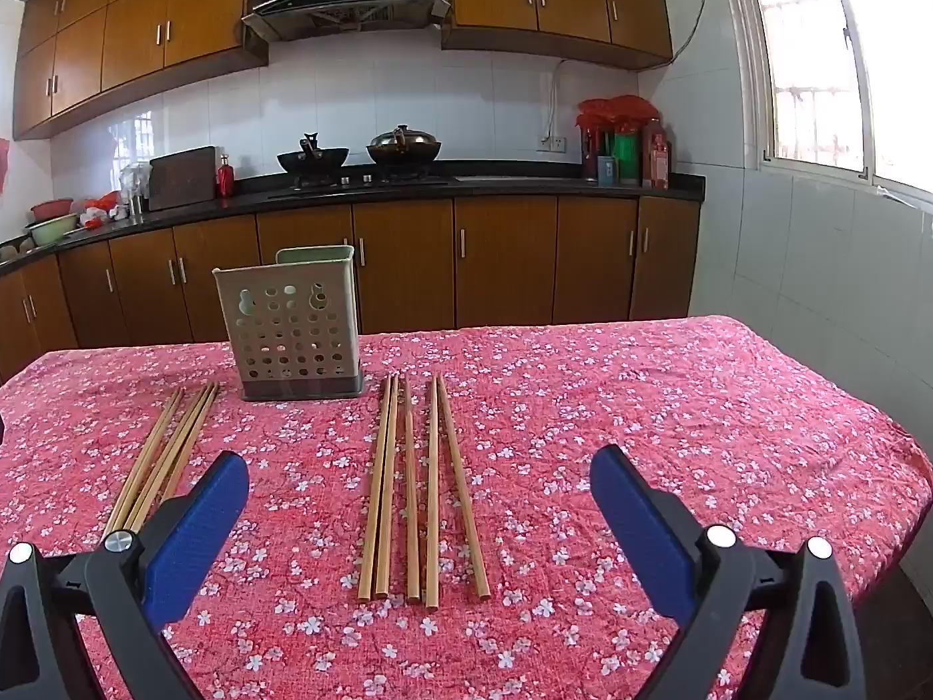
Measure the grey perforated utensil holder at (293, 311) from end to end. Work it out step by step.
True span ≈ 15.7 cm
Edges: (282, 249), (294, 399)
Span in pixels = √((294 − 282)² + (399 − 249)²) = 150 px
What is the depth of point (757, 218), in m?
1.178
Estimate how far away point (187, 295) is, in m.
1.550
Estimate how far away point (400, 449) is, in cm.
33.5
